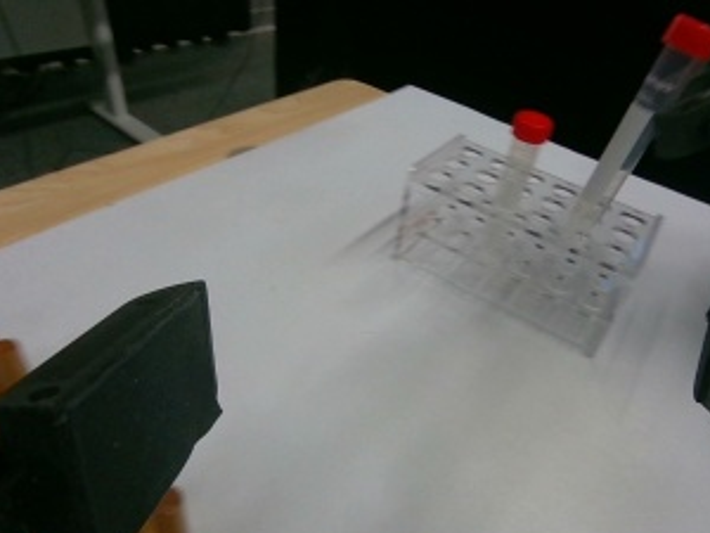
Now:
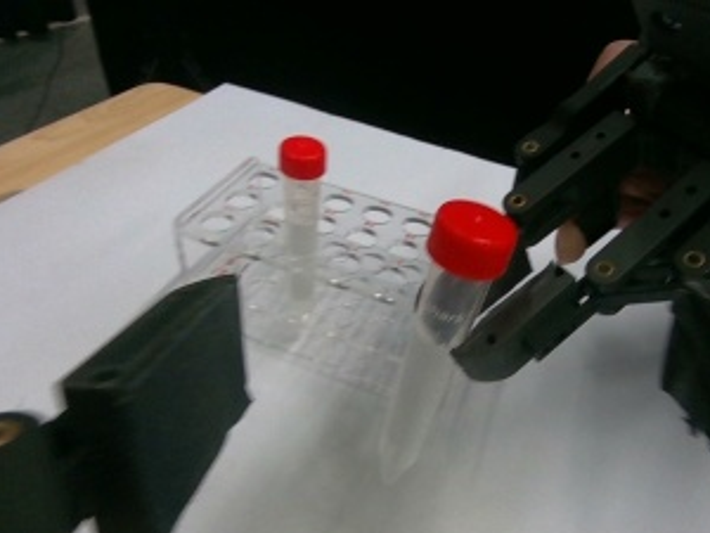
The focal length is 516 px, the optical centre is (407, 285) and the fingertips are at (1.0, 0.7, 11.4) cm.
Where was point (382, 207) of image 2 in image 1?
[567, 187]
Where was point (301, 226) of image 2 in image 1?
[513, 183]
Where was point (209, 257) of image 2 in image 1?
[427, 200]
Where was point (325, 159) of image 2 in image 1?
[549, 130]
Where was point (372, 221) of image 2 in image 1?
[561, 195]
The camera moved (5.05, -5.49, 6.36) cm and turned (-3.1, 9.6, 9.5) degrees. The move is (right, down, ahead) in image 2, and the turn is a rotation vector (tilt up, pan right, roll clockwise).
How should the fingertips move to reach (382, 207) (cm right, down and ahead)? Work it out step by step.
Same point in image 1: (567, 187)
Lens distortion: small
Without the rotation = (567, 187) rotated by (3.1, -9.6, -9.5) degrees = (458, 144)
Shift in x = 458 - 382 = 76 px
Pixels from centre = 458 - 407 = 51 px
Depth = (focal length · move right - pixels from centre · move ahead) / shift = (516 · 5.05 - 51 · 6.36) / 76 = (2605.8 - 324.36) / 76 = 2281.44 / 76 = 30.0 cm
Right of the camera = (x - centre x) · depth / focal length = (382 - 407) · 30.0 / 516 = -1.5 cm
Down from the camera = (y - centre y) · depth / focal length = (207 - 285) · 30.0 / 516 = -4.5 cm
Offset = (right, down, depth) - fingertips = (-1.5, -4.5, 30.0) - (1.0, 0.7, 11.4) = (-2.5, -5.2, 18.6) cm
Is that point where the fingertips would close? no
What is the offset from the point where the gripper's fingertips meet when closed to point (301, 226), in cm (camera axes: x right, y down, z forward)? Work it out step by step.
Same point in image 1: (513, 183)
Lens distortion: small
Without the rotation = (513, 183) rotated by (3.1, -9.6, -9.5) degrees = (406, 147)
Shift in x = 406 - 301 = 105 px
Pixels from centre = 406 - 407 = -1 px
Depth = (focal length · move right - pixels from centre · move ahead) / shift = (516 · 5.05 - (-1) · 6.36) / 105 = (2605.8 - (-6.36)) / 105 = 2612.16 / 105 = 24.9 cm
Right of the camera = (x - centre x) · depth / focal length = (301 - 407) · 24.9 / 516 = -5.1 cm
Down from the camera = (y - centre y) · depth / focal length = (226 - 285) · 24.9 / 516 = -2.8 cm
Offset = (right, down, depth) - fingertips = (-5.1, -2.8, 24.9) - (1.0, 0.7, 11.4) = (-6.1, -3.5, 13.5) cm
Is that point where the fingertips would close? no
